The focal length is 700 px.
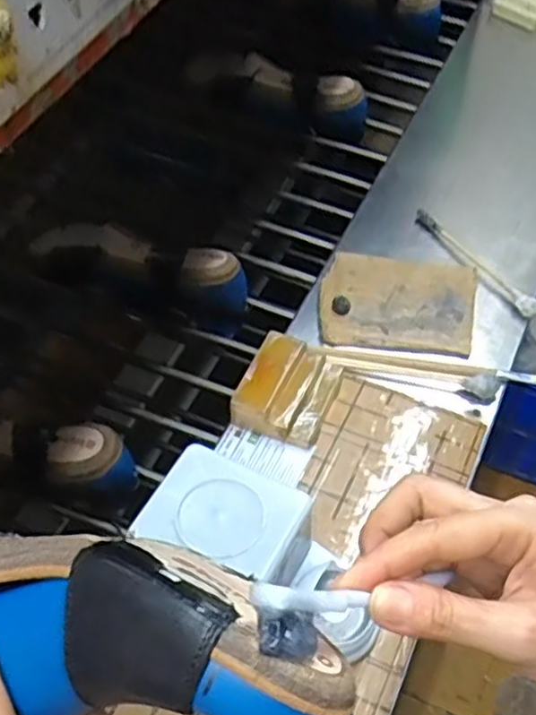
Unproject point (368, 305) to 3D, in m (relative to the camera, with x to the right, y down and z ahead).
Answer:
(0.113, -0.051, 0.799)

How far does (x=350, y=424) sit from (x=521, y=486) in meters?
1.02

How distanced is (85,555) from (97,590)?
0.050 feet

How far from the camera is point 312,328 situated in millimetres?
790

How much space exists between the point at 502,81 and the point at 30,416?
34.50 inches

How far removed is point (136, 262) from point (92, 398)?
0.32 metres

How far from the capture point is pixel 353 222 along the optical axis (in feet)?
3.11

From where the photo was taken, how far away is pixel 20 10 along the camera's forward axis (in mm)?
320

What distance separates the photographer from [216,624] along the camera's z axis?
8.03 inches

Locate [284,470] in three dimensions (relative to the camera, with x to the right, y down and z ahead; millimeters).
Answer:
(16, 111, 661)

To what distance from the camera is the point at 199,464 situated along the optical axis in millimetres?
532

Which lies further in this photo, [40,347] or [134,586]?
[40,347]

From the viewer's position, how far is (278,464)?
26.15 inches

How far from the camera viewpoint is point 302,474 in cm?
65.5

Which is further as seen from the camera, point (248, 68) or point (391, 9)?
point (391, 9)

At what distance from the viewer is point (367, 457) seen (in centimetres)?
66.3

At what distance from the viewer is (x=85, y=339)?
1.07 meters

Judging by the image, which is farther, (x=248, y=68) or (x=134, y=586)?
(x=248, y=68)

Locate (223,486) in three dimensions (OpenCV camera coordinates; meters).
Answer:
(-0.033, 0.099, 0.522)

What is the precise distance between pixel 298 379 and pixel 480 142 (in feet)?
1.88

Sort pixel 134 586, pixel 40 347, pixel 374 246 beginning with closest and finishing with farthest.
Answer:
pixel 134 586 → pixel 374 246 → pixel 40 347

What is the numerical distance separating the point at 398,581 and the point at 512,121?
1020 millimetres

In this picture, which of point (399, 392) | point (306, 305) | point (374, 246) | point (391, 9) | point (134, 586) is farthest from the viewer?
point (391, 9)
